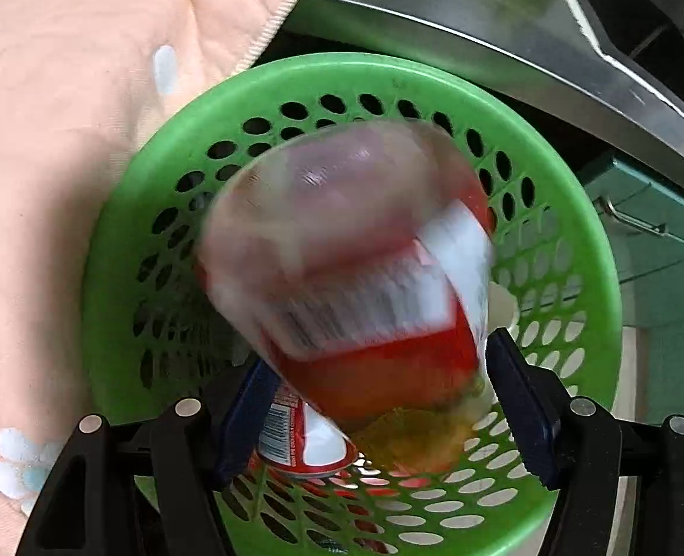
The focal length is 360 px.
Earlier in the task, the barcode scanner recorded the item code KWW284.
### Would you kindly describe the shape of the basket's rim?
The basket's rim is round.

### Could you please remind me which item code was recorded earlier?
KWW284

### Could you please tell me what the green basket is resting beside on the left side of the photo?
A peach-coloured cloth

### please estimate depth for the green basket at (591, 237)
17.8 centimetres

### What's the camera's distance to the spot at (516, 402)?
8.7 centimetres

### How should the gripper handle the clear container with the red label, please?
Please hold it gently but securely so that its thin-looking plastic isn't crushed.

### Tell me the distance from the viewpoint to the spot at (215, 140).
16.3 centimetres

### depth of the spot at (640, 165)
23.1 centimetres

